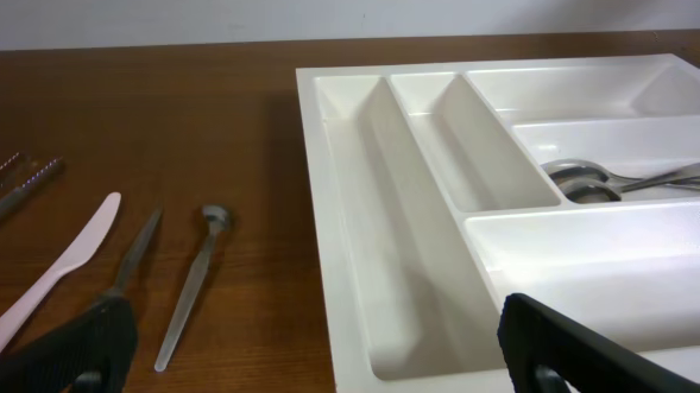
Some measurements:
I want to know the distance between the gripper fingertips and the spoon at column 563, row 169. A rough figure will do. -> Close to 34 cm.
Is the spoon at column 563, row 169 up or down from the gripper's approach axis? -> It's down in the gripper's frame.
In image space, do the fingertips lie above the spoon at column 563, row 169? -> No.
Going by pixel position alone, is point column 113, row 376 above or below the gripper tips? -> In the photo, point column 113, row 376 is below the gripper tips.
